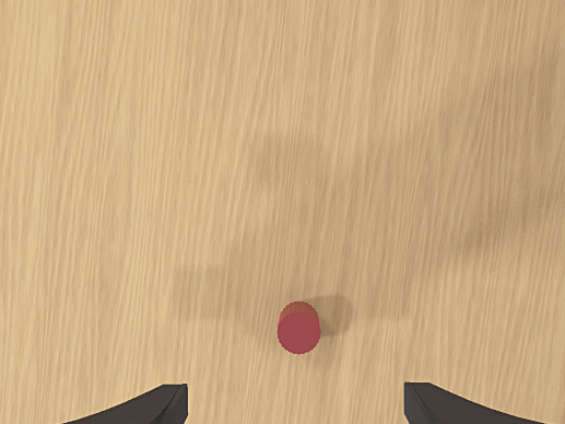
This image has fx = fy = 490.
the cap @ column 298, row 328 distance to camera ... 277 mm
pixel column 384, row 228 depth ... 300 mm
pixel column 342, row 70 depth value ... 298 mm
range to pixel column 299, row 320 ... 277 mm
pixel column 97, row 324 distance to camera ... 309 mm
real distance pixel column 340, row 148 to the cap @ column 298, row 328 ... 111 mm
